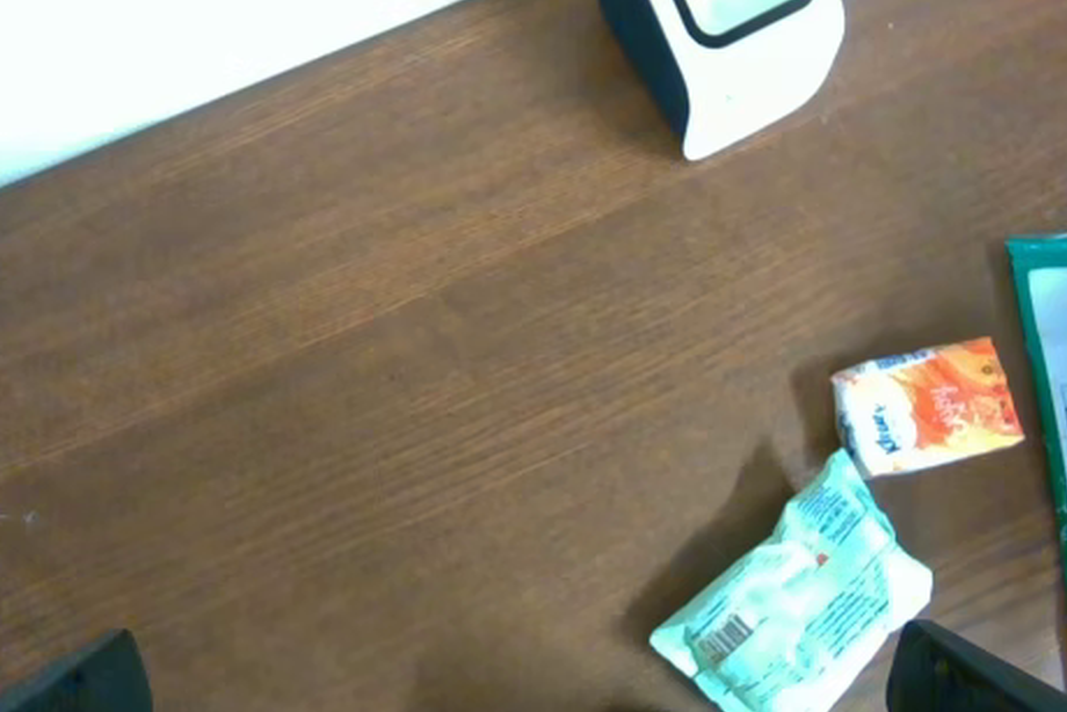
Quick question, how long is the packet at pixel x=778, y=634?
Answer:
112 mm.
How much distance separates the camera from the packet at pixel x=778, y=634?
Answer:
341 mm.
